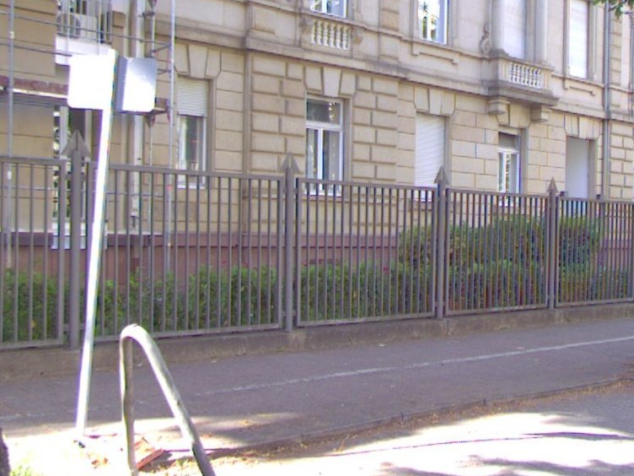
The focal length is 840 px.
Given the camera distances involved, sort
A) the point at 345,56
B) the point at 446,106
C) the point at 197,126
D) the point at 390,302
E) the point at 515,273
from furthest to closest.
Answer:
the point at 446,106 > the point at 345,56 > the point at 197,126 > the point at 515,273 > the point at 390,302

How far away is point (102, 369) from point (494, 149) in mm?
14610

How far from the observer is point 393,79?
18.5m

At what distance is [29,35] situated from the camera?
45.4ft

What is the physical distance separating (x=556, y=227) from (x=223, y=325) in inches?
242

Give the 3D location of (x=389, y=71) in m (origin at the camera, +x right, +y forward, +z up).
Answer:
(1.59, 18.23, 3.50)

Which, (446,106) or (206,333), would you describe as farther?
(446,106)

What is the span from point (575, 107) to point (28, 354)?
18317 mm

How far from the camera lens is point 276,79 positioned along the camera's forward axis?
1653 centimetres

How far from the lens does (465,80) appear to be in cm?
1993

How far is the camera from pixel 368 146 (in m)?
18.0

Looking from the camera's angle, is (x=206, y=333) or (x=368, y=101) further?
(x=368, y=101)

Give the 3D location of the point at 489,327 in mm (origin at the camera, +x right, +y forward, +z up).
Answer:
(2471, 11794, -1219)

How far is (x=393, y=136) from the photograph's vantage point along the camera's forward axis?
18.4 meters

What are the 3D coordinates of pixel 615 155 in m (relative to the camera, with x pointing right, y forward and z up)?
(8.78, 24.00, 2.33)

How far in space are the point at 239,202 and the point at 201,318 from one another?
7006 millimetres

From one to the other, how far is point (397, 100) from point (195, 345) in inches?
428

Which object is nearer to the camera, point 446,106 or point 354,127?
point 354,127

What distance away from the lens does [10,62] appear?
492 inches

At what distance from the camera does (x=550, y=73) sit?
71.0ft

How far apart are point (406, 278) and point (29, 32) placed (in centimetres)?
729

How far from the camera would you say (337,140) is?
18280 mm

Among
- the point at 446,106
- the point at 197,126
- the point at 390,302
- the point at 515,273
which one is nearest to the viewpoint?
the point at 390,302
